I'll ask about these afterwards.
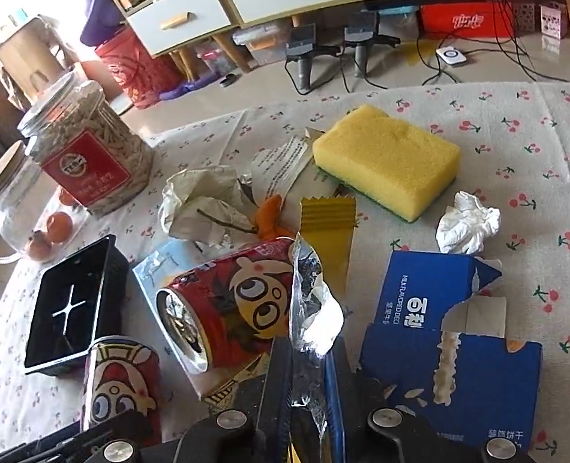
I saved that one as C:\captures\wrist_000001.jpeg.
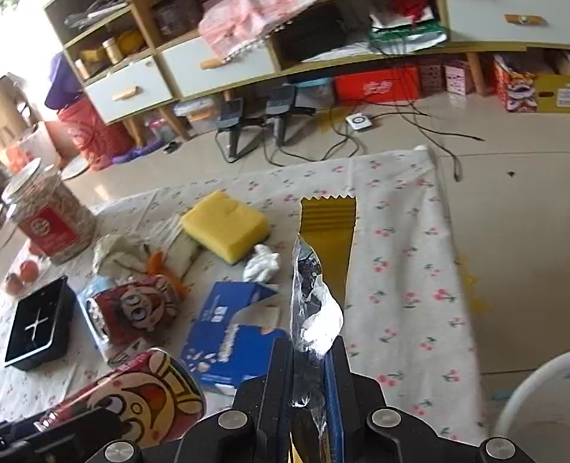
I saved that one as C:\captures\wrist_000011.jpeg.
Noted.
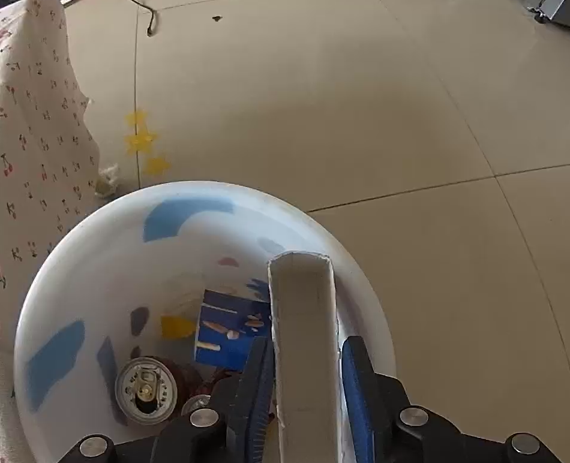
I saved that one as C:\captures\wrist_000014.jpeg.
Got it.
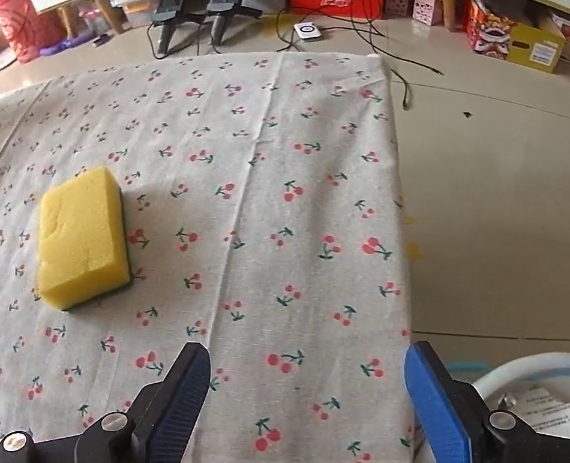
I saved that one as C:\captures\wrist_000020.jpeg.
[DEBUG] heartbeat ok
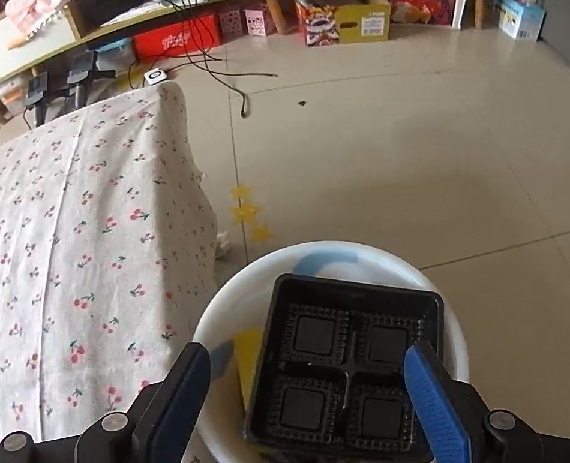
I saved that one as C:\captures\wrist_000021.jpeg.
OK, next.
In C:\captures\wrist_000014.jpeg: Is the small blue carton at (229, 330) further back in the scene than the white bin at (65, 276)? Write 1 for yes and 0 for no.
1
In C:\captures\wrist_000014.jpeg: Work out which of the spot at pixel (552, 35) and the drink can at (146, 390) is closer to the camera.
drink can at (146, 390)
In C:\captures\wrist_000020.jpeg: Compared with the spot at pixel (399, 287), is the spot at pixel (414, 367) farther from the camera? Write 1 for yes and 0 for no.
0
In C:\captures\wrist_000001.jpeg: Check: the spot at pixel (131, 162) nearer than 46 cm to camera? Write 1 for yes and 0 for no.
1
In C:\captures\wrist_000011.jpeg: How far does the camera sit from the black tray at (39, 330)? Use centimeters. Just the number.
38.2
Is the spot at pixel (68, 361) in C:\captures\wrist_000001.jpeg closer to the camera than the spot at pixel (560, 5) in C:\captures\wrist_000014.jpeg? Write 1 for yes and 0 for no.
1
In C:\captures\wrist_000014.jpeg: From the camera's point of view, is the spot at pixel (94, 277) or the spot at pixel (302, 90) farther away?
spot at pixel (302, 90)
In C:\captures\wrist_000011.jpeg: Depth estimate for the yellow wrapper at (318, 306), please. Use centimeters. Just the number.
10.5
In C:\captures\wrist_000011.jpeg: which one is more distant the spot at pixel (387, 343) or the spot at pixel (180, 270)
spot at pixel (180, 270)
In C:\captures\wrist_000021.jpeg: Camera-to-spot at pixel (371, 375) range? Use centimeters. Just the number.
20.9
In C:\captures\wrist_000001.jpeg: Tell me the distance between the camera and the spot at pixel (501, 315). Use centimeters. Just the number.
17.0
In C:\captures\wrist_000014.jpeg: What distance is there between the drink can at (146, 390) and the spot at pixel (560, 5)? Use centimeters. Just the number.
140.3
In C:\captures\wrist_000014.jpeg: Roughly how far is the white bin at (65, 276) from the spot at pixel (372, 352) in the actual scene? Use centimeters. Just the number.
15.4
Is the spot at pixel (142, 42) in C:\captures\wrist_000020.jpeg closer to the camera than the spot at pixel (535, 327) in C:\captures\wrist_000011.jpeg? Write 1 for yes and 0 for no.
0
